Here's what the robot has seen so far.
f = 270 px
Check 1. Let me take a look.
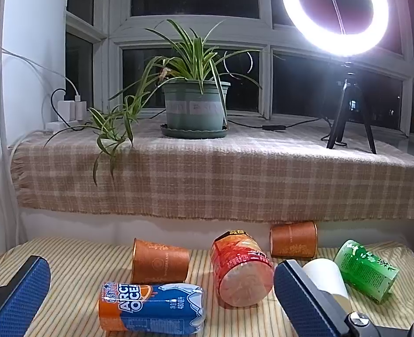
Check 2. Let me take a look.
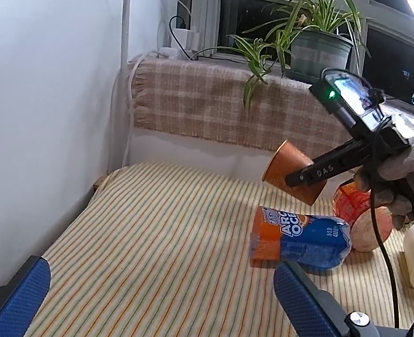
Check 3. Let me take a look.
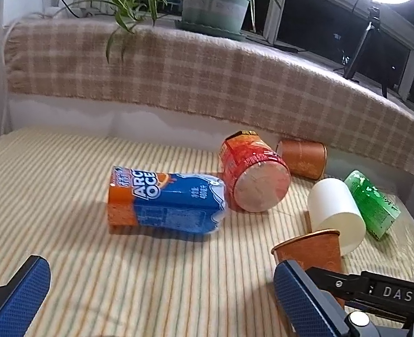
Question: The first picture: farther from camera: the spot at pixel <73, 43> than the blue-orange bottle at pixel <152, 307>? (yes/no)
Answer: Yes.

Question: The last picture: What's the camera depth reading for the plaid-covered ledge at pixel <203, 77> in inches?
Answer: Depth: 16.9 inches.

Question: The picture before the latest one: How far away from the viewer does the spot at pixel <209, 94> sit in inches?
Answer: Its depth is about 18.8 inches.

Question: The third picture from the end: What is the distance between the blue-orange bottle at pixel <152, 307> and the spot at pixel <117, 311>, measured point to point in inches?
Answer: I get 1.6 inches.

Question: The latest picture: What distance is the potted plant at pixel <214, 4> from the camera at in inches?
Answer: I'd say 17.7 inches.

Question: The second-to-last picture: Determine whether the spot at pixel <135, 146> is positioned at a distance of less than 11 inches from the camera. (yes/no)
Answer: No.

